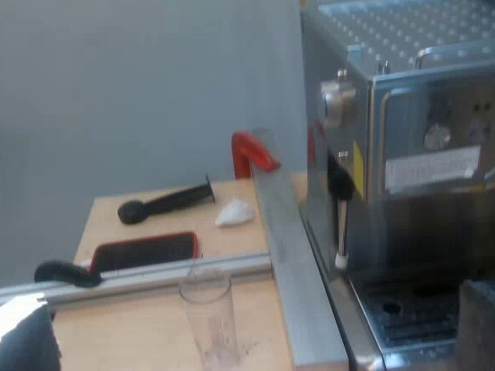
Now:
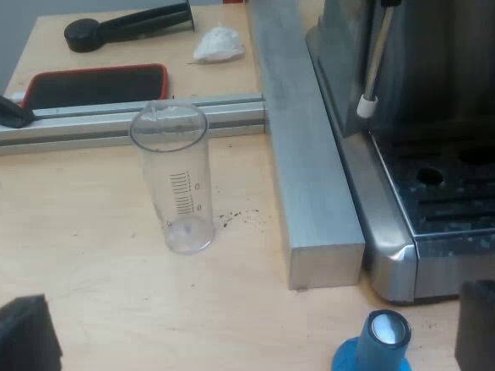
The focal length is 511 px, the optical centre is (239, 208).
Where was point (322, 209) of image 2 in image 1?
[316, 335]
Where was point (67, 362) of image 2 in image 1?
out of view
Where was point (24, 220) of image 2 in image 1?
[96, 358]
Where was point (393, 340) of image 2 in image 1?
out of view
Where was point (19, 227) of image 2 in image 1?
[93, 364]
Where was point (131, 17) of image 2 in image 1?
[167, 196]
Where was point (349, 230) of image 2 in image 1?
[336, 350]
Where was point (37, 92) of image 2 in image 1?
[101, 259]
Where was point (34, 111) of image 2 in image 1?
[101, 275]
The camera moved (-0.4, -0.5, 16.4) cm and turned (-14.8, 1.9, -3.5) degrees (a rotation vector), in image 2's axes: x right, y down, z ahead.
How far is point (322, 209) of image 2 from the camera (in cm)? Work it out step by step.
In image 1: (316, 335)
Lens distortion: small
Without the rotation = (316, 335) rotated by (14.8, -1.9, 3.5) degrees = (293, 204)
Shift in x = 293 - 322 = -29 px
Pixels from centre = 293 - 239 = 54 px
Depth = (focal length · move right - pixels from centre · move ahead) / shift = (511 · (-0.4) - 54 · 16.4) / (-29) = (-204.4 - 885.6) / (-29) = -1090 / (-29) = 37.6 cm
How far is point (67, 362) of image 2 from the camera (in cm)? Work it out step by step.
In image 1: out of view, so can't triangulate
Depth ≈ 35.1 cm
